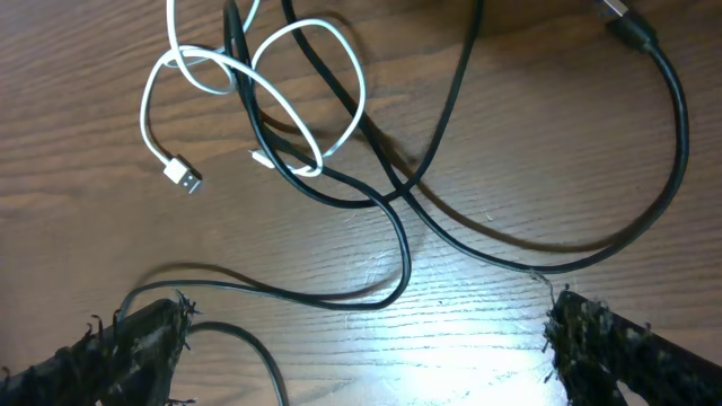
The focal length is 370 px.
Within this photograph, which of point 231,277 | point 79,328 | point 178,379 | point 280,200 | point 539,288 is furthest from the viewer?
point 79,328

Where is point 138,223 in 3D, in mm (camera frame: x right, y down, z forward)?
(-173, 18, 287)

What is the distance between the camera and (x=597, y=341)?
7.4 centimetres

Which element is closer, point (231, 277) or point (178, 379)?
point (231, 277)

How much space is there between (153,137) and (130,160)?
31 millimetres

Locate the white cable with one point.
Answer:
(265,84)

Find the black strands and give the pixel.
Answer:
(405, 261)

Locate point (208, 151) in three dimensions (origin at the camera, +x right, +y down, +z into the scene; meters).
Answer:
(-0.105, -0.035, 0.257)

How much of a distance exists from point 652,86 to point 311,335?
24.9 cm

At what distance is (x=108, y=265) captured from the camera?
30.3 cm

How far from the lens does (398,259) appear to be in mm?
233

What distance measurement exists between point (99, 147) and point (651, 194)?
0.369 m

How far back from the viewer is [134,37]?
0.843 ft

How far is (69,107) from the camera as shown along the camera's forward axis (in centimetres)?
28.5

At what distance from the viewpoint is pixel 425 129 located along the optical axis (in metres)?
0.214

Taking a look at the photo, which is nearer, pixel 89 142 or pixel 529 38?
pixel 529 38

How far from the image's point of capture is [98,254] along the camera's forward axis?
0.304 metres

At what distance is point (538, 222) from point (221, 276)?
220mm

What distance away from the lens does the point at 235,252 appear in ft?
0.873
